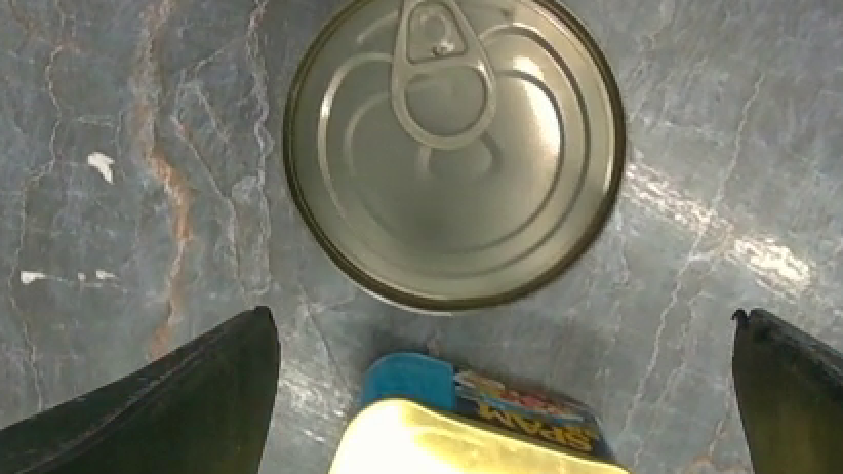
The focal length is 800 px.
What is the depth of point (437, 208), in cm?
17.6
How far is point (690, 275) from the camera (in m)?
0.298
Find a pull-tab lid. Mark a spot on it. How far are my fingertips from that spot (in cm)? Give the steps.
Where the fingertips would meet: at (502, 339), depth ≈ 14.9 cm
Pull-tab lid: at (456, 111), depth ≈ 17.2 cm
Ahead = object depth - fingertip depth = 17.2 - 14.9 = 2.3 cm
Right of the fingertips ≈ -1.0 cm
Down from the fingertips ≈ -4.6 cm
Total distance = sqrt(ahead^2 + right^2 + down^2) = sqrt(2.3^2 + (-1.0)^2 + (-4.6)^2) = 5.2 cm
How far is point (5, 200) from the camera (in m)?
0.268
